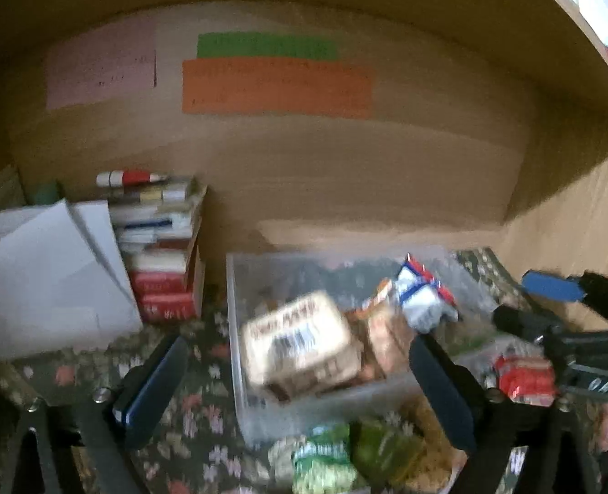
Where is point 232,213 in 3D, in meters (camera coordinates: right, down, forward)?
(-0.086, -0.041, 0.329)

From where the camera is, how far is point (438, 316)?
22.7 centimetres

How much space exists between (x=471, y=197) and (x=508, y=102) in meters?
0.17

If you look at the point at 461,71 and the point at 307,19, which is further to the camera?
the point at 461,71

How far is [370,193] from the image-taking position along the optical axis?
0.35 m

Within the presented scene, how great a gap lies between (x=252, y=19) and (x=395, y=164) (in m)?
0.24

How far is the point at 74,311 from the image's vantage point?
191mm

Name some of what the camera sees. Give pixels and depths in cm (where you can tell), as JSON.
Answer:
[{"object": "tan box", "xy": [299, 342], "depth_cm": 17.3}, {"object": "brown cracker pack", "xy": [383, 328], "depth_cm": 21.1}, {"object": "red pack", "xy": [527, 378]}, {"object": "clear plastic bin", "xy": [254, 415]}]

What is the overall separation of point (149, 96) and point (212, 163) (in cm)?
10.7

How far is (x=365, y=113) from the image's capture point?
29.2 centimetres

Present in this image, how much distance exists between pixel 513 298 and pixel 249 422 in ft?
1.38

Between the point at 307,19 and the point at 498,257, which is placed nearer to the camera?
the point at 307,19

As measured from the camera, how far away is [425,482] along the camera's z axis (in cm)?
13.8

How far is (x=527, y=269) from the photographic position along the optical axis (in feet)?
1.22

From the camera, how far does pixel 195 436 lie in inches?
6.83

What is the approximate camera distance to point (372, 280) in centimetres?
36.8

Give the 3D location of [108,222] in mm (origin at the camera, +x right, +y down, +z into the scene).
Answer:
(-153, -21, 180)

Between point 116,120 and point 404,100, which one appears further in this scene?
point 404,100
